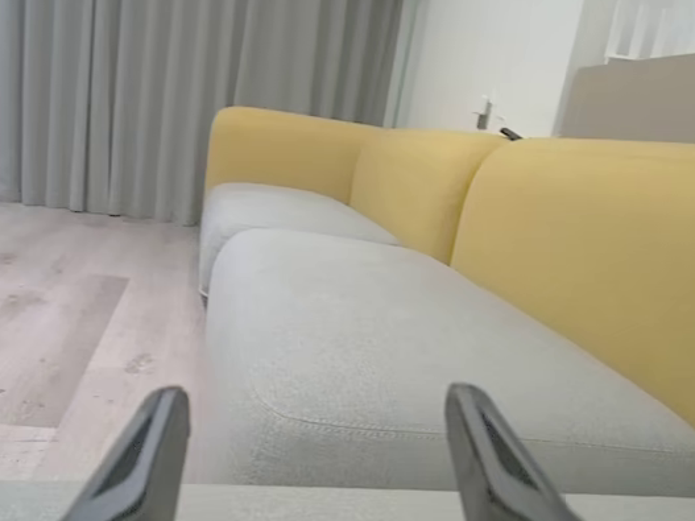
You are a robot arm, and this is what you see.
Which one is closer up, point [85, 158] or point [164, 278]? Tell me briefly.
Looks like point [164, 278].
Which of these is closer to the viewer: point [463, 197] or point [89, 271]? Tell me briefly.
The closer one is point [463, 197].
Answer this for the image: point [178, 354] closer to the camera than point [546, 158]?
no
